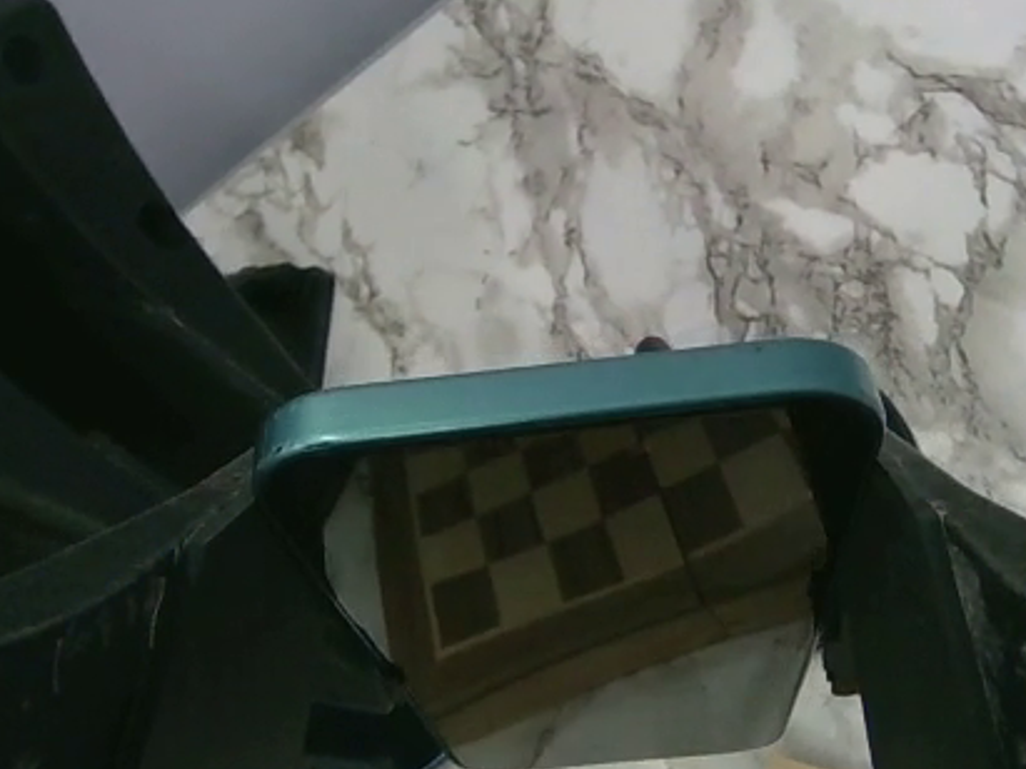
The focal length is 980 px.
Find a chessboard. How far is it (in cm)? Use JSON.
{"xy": [620, 548], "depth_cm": 12.2}
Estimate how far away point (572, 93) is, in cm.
48.0
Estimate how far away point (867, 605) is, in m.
0.12
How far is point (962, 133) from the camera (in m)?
0.39
